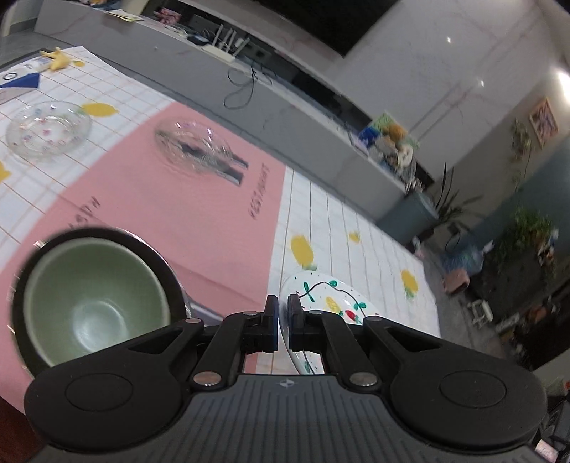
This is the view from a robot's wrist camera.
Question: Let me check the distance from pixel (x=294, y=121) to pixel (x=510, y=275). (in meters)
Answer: 2.58 metres.

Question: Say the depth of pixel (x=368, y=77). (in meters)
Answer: 1.36 metres.

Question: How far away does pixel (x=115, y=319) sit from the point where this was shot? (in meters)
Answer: 0.16 metres.

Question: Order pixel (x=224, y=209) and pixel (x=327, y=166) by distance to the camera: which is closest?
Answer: Pixel (x=224, y=209).

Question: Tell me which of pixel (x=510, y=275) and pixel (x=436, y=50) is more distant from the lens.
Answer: Pixel (x=510, y=275).

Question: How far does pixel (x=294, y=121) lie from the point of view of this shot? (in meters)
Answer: 1.37 metres.

